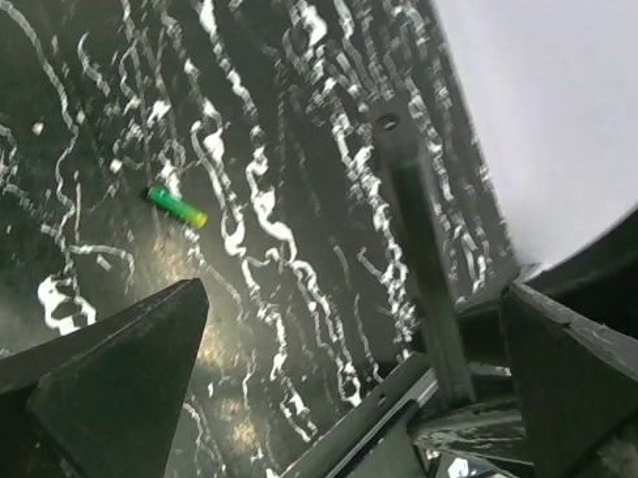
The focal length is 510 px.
Operator: Camera distance of the spot at pixel (x=39, y=171)?
Robot: 312 mm.
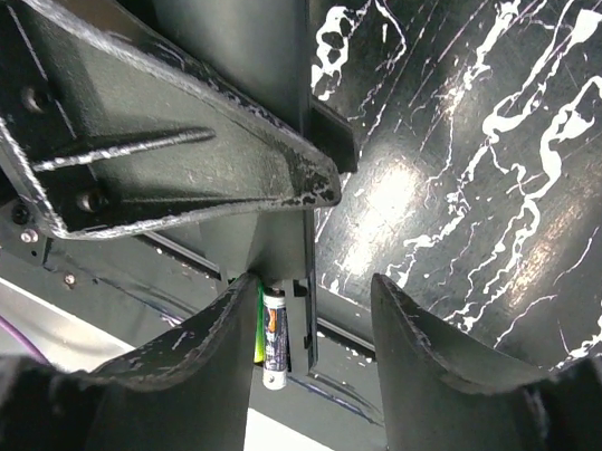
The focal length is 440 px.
Operator: Camera distance of the spot at pixel (x=91, y=412)?
Robot: 47 mm.
